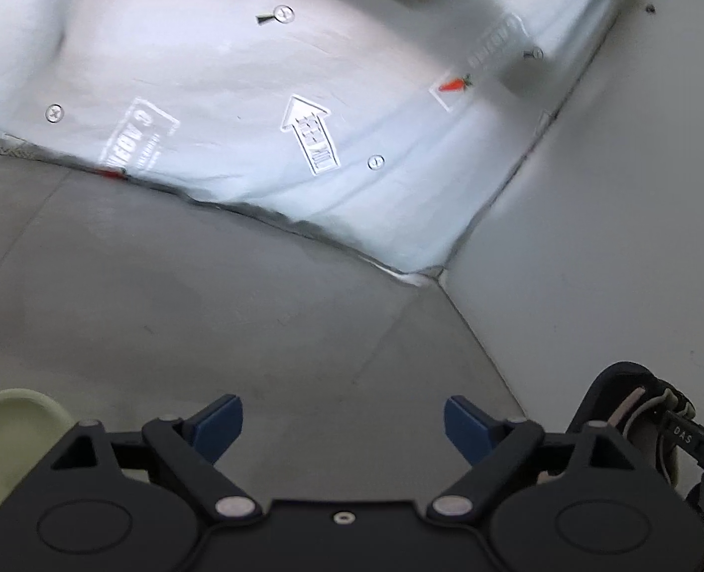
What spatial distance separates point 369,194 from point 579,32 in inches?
23.57

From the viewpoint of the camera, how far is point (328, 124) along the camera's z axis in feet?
1.731

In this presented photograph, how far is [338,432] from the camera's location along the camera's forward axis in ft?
1.185

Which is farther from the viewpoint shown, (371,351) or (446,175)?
(446,175)

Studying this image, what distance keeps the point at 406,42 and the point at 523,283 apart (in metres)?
0.486

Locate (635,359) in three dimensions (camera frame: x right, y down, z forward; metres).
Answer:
(0.445, 0.107, 0.450)

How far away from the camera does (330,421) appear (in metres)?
0.367

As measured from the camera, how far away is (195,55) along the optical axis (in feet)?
1.386

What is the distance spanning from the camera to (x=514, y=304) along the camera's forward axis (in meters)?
0.681

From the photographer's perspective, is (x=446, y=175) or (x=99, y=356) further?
(x=446, y=175)

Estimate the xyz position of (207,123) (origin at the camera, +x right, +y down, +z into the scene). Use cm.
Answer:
(-20.8, -23.9, 47.6)

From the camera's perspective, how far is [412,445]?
396 millimetres

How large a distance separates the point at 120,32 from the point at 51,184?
24.4 centimetres

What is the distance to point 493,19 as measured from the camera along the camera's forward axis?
1.564ft

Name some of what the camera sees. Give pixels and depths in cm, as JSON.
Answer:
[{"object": "bare grey floor", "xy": [219, 311], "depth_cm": 41.1}, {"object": "plain white wall", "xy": [612, 237], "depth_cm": 52.9}, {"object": "white printed plastic sheet", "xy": [288, 111], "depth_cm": 50.0}]

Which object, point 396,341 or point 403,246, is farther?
point 403,246

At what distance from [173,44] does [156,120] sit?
0.119 meters

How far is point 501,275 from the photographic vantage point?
722 millimetres
